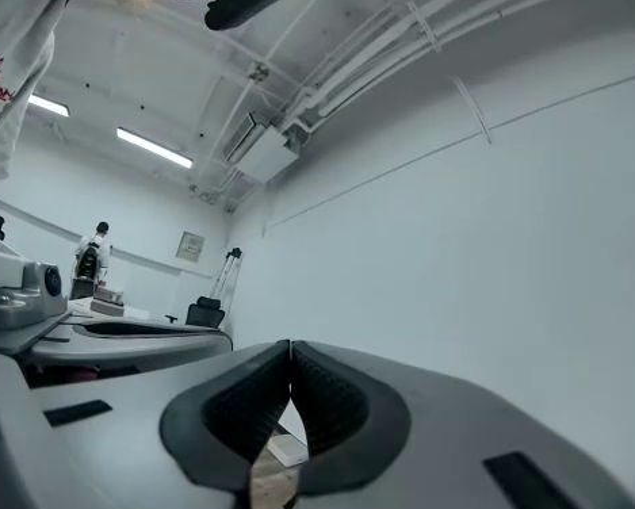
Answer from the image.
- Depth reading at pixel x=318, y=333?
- 4.9 feet
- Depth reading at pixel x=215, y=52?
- 4.7 feet
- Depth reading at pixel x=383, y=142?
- 5.0 feet
